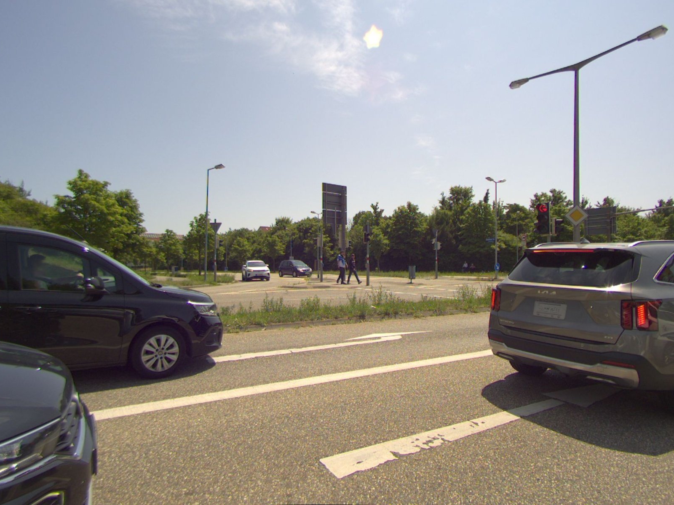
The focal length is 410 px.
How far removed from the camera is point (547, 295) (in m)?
4.35

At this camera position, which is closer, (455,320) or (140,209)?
(455,320)

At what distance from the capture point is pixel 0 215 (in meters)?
25.7

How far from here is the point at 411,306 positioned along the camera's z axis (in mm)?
11030

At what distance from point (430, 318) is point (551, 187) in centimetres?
6606

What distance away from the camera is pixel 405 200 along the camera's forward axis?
62943 mm

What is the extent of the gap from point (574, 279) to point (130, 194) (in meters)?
41.2

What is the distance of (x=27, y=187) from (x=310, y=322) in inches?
1627

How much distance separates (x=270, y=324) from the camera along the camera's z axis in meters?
8.44

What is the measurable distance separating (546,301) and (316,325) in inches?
200

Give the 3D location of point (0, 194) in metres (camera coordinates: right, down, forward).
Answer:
(-24.24, -4.03, 29.03)

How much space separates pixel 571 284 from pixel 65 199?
30.2m

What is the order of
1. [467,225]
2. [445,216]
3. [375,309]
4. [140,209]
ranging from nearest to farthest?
[375,309], [140,209], [467,225], [445,216]

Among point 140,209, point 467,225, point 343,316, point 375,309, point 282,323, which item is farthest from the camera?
point 467,225

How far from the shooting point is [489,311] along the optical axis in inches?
196

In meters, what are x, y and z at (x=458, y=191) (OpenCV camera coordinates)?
(19.76, -9.57, 68.70)

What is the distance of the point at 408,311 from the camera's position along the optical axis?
422 inches

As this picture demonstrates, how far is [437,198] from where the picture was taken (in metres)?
68.6

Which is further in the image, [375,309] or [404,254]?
[404,254]

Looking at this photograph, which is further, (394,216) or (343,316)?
(394,216)

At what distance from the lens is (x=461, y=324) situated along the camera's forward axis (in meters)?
9.20

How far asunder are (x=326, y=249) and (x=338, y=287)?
4692cm

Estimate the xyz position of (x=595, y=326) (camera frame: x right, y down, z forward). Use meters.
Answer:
(2.44, 0.68, 4.01)
